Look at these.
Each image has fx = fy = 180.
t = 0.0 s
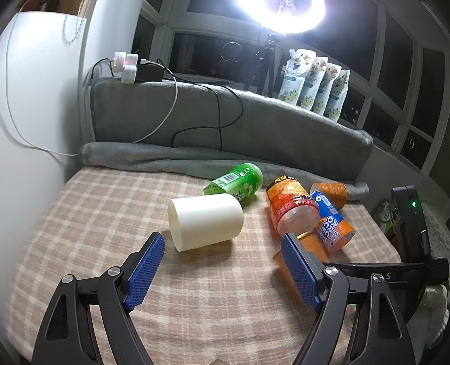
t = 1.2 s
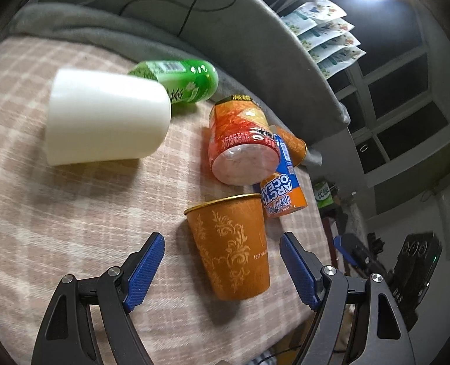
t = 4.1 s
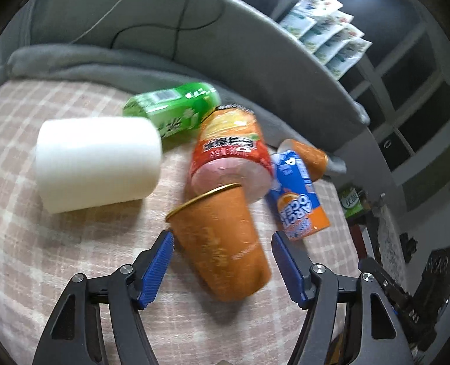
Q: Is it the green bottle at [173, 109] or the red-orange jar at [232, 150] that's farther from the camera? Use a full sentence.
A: Of the green bottle at [173, 109] and the red-orange jar at [232, 150], the one with the larger depth is the green bottle.
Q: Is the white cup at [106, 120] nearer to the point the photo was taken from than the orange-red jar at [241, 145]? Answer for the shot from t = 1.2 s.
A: Yes.
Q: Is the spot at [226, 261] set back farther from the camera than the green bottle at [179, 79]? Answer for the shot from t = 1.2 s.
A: No.
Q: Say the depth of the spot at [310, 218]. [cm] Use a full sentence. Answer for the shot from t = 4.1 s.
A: The range from the camera to the spot at [310, 218] is 19.9 cm.
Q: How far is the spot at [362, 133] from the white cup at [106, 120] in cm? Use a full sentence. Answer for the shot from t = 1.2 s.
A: The real-world distance between the spot at [362, 133] and the white cup at [106, 120] is approximately 213.8 cm.
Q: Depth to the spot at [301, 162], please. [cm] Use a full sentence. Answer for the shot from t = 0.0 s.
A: The photo places the spot at [301, 162] at a depth of 46.0 cm.
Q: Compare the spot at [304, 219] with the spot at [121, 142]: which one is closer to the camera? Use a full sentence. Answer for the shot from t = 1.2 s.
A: Looking at the spot at [304, 219] and the spot at [121, 142], what sits nearer the lens is the spot at [121, 142].
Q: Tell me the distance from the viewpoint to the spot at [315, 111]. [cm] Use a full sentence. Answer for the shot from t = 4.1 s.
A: Measured from the camera, the spot at [315, 111] is 34.0 cm away.
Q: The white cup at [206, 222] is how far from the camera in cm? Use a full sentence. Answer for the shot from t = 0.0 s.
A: The white cup at [206, 222] is at a depth of 22.0 cm.
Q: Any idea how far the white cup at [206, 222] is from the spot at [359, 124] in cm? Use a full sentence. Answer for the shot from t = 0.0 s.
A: A straight line from the white cup at [206, 222] to the spot at [359, 124] would be 159.0 cm long.
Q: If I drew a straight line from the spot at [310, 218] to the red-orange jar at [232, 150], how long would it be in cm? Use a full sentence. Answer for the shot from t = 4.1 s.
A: The direct distance between the spot at [310, 218] and the red-orange jar at [232, 150] works out to 13.0 cm.
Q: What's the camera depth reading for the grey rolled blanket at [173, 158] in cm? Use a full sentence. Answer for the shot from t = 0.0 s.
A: The range from the camera to the grey rolled blanket at [173, 158] is 39.5 cm.
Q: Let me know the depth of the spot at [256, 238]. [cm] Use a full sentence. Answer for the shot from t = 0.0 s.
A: The camera sees the spot at [256, 238] at a depth of 29.3 cm.
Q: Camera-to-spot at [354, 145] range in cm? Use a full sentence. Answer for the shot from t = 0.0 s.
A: The spot at [354, 145] sits 43.4 cm from the camera.
